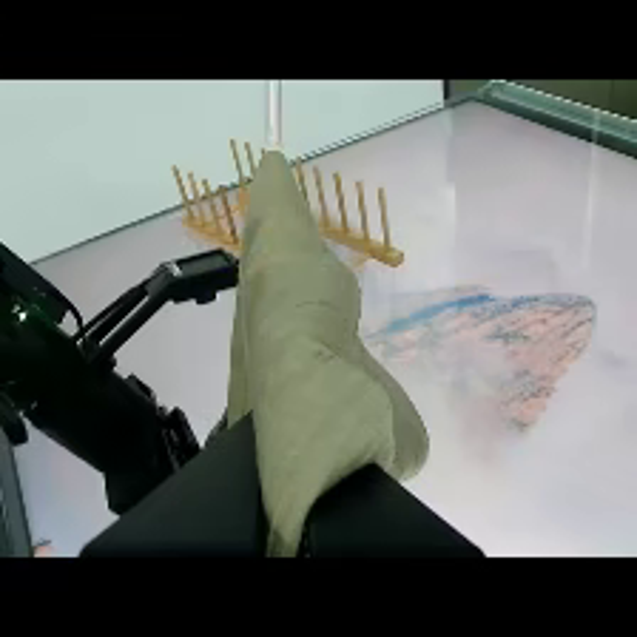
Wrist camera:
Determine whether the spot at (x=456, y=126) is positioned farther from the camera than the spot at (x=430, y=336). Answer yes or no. yes
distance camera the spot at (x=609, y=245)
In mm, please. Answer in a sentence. From the viewpoint of this photo, the spot at (x=609, y=245) is 762 mm away.
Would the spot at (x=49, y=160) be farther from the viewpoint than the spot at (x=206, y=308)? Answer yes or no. yes
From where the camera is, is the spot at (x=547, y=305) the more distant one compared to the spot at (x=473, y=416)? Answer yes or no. yes
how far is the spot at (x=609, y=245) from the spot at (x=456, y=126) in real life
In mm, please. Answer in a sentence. The segment joining the spot at (x=456, y=126) and the spot at (x=609, y=245) has a length of 444 mm.
